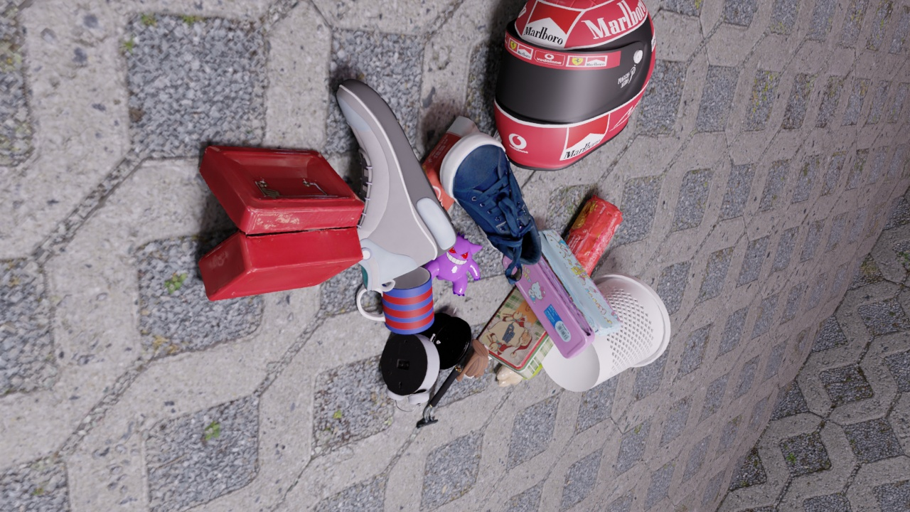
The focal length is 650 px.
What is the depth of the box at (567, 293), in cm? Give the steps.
Edge pixels: (540, 231), (612, 332)
Physical size ≈ 21.0 cm
Size in pixels = √((612 − 540)² + (332 − 231)²) = 124 px
Depth = focal length × physical size ÷ size in pixels = 650 × 21.0 ÷ 124 = 110.1 cm
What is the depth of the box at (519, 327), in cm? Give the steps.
Edge pixels: (531, 305), (492, 358)
Physical size ≈ 11.7 cm
Size in pixels = √((531 − 492)² + (358 − 305)²) = 66 px
Depth = focal length × physical size ÷ size in pixels = 650 × 11.7 ÷ 66 = 115.2 cm
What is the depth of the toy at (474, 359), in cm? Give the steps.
Edge pixels: (477, 340), (459, 381)
Physical size ≈ 7.8 cm
Size in pixels = √((477 − 459)² + (381 − 340)²) = 45 px
Depth = focal length × physical size ÷ size in pixels = 650 × 7.8 ÷ 45 = 112.7 cm
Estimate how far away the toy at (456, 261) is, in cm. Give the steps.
Edge pixels: (478, 244), (445, 280)
Physical size ≈ 7.6 cm
Size in pixels = √((478 − 445)² + (280 − 244)²) = 49 px
Depth = focal length × physical size ÷ size in pixels = 650 × 7.6 ÷ 49 = 100.8 cm
